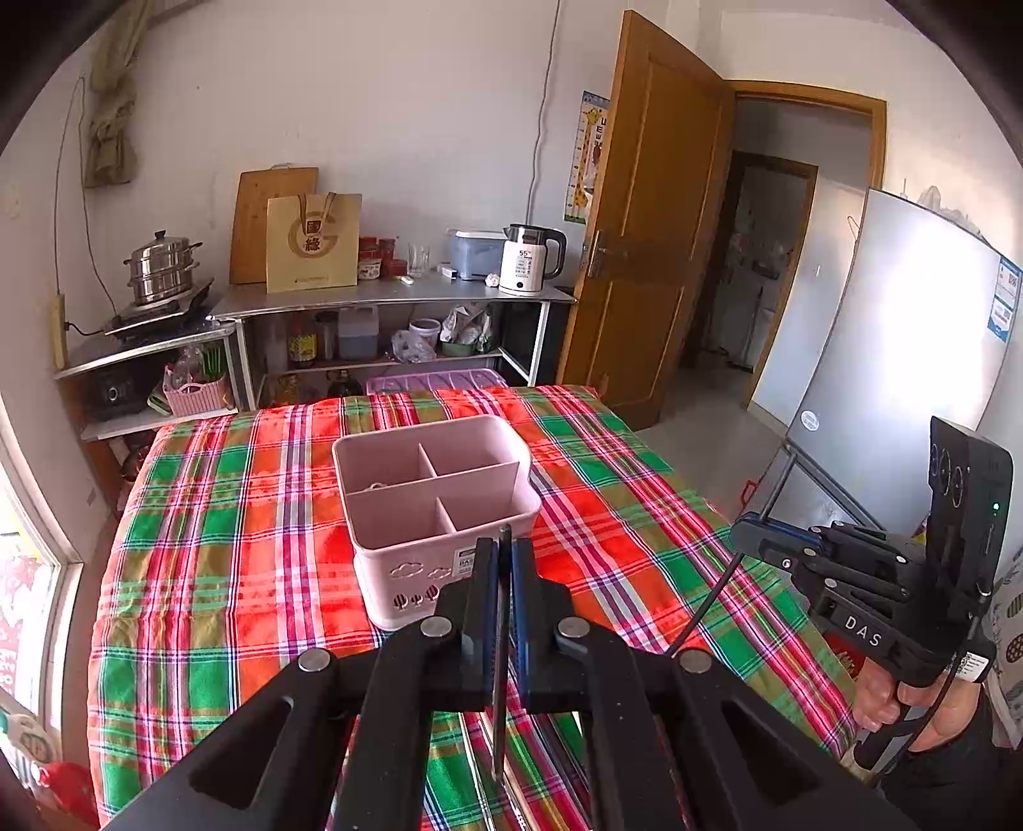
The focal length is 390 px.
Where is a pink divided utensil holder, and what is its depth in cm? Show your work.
Location: (424, 489)
Edges: (351, 536), (540, 499)
Span in the image = sqrt((540 - 351)**2 + (536 - 499)**2) = 193 px
Real span ~ 15.1 cm
Distance = focal length * real span / span in the image = 390 * 15.1 / 193 = 30.5 cm
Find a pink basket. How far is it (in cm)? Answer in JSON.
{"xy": [193, 399], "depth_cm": 89.8}
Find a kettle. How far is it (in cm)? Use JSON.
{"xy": [523, 264], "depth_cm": 116.3}
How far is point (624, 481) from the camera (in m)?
0.516
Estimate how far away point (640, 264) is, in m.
1.377
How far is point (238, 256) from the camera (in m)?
1.049
